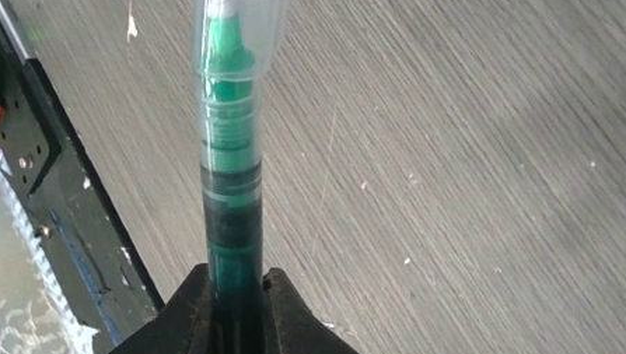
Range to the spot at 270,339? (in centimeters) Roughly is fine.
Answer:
10
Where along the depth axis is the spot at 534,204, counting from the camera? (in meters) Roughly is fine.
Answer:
0.21
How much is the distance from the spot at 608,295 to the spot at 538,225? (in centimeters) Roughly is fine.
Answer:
3
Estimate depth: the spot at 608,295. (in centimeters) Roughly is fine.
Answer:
20
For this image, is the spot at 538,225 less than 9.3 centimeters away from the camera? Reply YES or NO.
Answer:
NO.
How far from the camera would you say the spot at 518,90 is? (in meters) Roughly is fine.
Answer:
0.20
